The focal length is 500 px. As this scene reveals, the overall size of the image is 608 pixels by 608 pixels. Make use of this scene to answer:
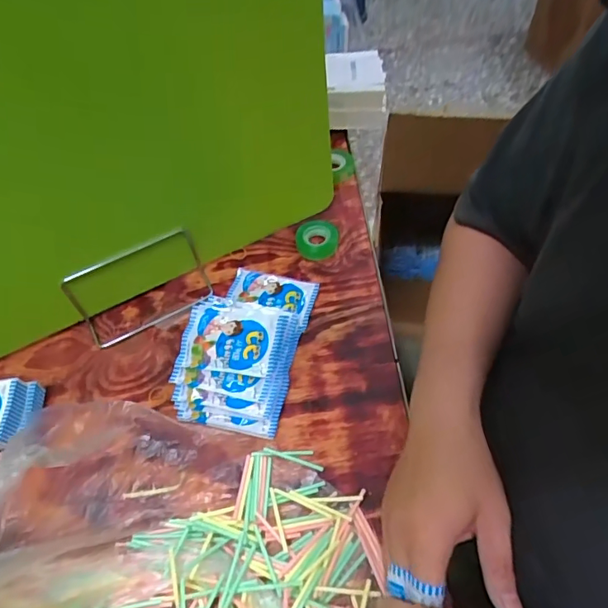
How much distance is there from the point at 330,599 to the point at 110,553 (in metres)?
0.193

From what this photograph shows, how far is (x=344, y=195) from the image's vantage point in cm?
67.7

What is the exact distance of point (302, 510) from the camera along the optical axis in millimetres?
462

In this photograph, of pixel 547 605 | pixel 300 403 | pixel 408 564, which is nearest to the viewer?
pixel 408 564

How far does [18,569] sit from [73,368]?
21.7cm

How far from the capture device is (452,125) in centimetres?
67.0

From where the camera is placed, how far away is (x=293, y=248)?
64.1cm

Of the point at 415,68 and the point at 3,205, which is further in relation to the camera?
the point at 415,68

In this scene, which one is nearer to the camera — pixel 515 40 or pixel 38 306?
pixel 38 306

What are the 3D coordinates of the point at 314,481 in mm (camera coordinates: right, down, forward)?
(10, 167, 476)

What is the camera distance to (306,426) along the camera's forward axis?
1.675 feet

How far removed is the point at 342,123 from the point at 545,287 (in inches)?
17.79

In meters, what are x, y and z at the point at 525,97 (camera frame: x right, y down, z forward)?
(0.757, -0.703, 1.723)

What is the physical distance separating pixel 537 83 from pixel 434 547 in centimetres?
189.1

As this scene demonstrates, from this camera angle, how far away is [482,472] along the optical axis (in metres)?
0.344

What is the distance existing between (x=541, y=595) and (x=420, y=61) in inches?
76.17

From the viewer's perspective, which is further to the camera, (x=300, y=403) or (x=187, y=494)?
(x=300, y=403)

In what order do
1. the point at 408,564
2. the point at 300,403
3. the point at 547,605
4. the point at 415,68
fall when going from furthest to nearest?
the point at 415,68 > the point at 300,403 > the point at 547,605 > the point at 408,564

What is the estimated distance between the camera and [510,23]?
2002 mm

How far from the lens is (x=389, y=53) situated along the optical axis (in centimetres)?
196.4

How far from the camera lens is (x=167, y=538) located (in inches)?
17.94

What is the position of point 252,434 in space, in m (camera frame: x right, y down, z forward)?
(-0.051, 0.129, 0.502)
